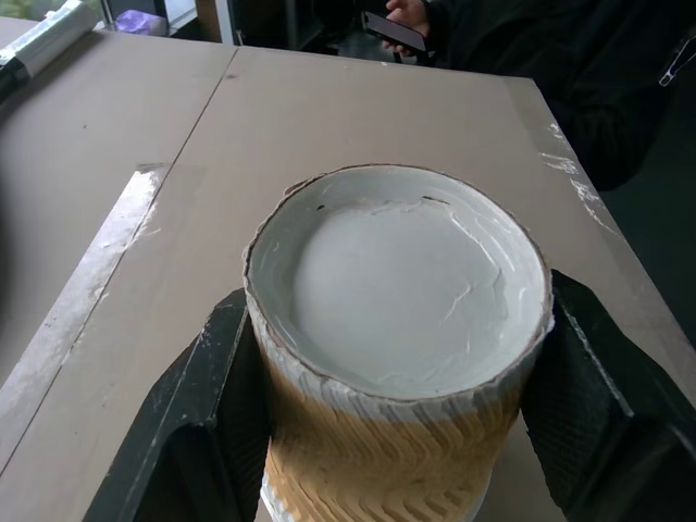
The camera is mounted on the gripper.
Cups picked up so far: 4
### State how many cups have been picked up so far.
4 cups.

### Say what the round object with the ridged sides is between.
The two black gripper jaws.

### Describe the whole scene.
Two black gripper jaws are on either side of a round object with a pale, recessed top and ridged tan sides. It is above a light-coloured tabletop with tape and scuff marks. Someone in dark clothing is in the background.

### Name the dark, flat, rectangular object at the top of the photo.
It looks like a mobile phone.

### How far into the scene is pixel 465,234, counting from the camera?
Pixel 465,234 sits about 3.2 inches away.

